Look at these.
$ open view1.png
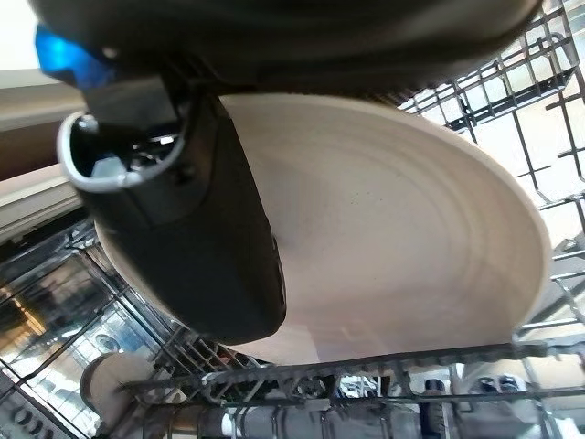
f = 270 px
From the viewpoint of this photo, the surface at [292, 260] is 15 centimeters away.
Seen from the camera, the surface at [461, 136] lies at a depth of 7 centimeters.
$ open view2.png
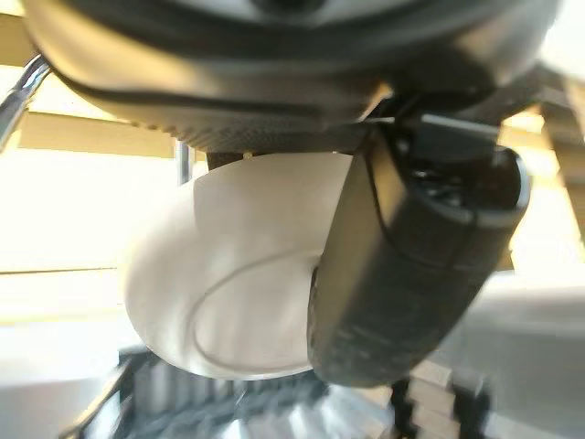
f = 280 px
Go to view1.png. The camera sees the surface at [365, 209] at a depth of 12 centimeters.
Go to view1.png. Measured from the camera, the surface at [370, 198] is 11 centimeters away.
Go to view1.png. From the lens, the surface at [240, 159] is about 6 centimeters away.
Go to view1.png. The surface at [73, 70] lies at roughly 5 centimeters from the camera.
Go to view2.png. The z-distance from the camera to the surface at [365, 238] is 6 centimeters.
